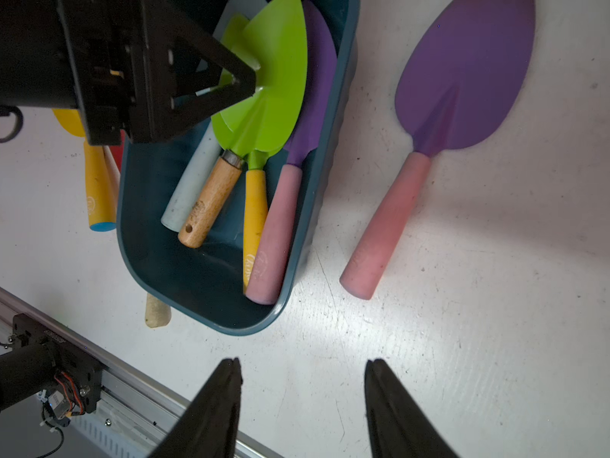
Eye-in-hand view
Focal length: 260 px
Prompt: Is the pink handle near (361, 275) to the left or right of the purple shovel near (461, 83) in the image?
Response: Left

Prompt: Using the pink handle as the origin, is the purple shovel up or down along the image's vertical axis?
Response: Up

